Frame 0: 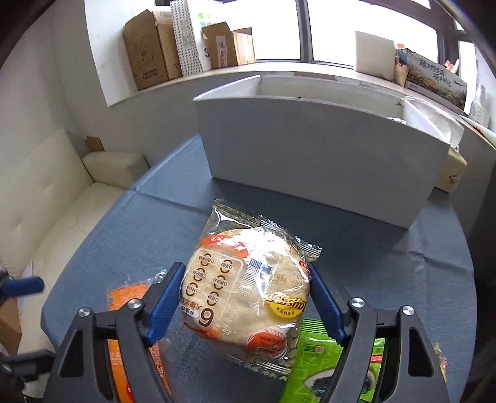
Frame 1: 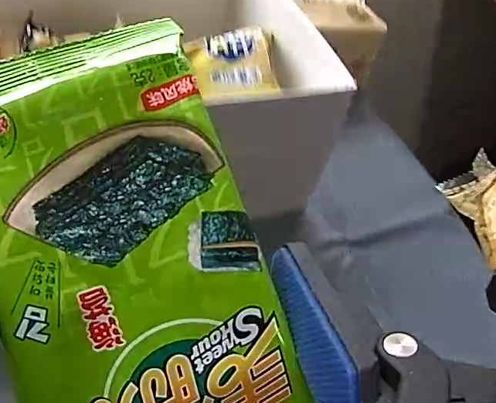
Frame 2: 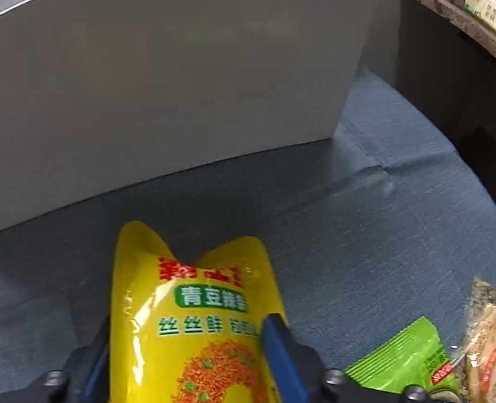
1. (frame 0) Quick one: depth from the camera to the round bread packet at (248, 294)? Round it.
The depth is 0.09 m.
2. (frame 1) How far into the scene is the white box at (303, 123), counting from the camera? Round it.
Close to 0.28 m.
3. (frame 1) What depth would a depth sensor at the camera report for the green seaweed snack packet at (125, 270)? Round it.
Approximately 0.11 m.
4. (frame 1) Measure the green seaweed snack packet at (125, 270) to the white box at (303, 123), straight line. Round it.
~0.19 m
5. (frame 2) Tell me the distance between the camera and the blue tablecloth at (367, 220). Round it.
Maybe 0.17 m.
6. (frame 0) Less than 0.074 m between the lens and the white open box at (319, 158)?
no
